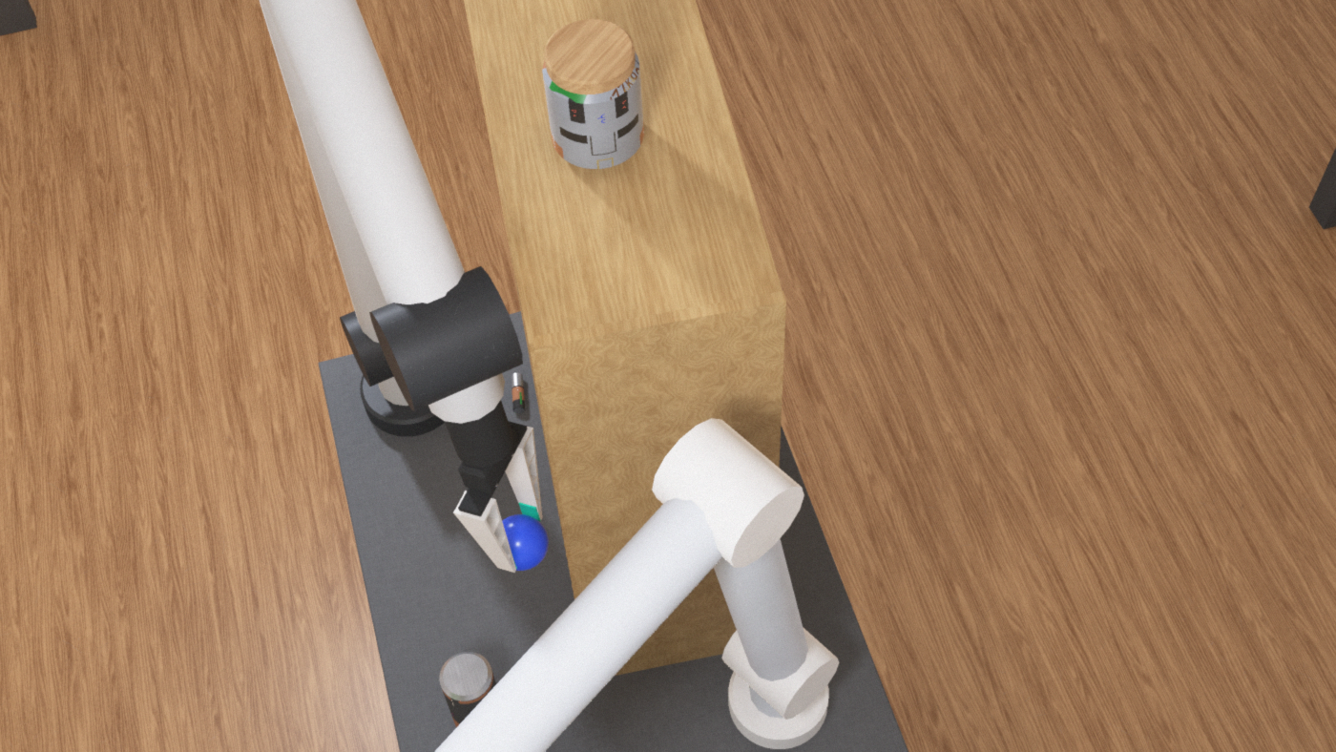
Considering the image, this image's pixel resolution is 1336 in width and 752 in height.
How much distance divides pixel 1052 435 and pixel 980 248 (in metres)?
0.433

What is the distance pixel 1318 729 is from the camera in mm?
2650

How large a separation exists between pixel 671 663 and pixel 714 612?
0.117 m

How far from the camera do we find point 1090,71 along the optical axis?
3.453 meters

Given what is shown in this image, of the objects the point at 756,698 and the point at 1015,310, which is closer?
the point at 756,698

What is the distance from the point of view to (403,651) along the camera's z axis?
182.2 cm

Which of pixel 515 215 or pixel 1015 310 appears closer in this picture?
pixel 515 215

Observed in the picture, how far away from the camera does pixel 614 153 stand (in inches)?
53.07

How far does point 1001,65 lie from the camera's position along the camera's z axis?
11.384 feet

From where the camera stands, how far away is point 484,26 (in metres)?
1.463

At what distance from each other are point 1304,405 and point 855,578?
35.05 inches

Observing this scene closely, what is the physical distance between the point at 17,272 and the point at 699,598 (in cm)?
208.4

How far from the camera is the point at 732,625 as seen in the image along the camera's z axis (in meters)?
1.753

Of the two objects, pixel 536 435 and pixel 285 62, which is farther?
pixel 536 435

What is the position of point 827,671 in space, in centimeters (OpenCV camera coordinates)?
(16.0, 29.6, 166.6)

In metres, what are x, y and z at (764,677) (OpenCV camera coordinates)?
(0.095, 0.297, 1.639)

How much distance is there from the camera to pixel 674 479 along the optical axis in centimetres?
127.4
